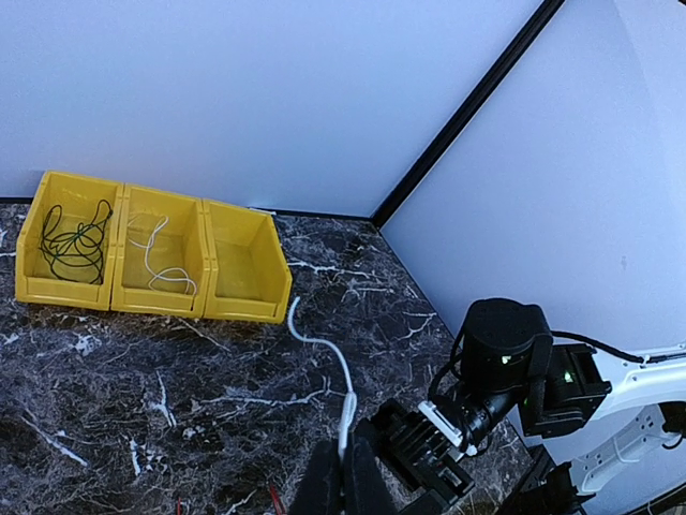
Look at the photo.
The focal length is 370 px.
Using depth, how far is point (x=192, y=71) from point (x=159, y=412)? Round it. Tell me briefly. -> approx 45 cm
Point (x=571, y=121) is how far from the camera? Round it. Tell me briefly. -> Depth: 64 cm.
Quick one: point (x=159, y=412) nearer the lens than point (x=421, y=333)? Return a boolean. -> True
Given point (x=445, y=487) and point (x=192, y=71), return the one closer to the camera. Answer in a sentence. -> Point (x=445, y=487) is nearer the lens.
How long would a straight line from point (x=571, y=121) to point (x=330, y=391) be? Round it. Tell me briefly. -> Around 72 cm, point to point.
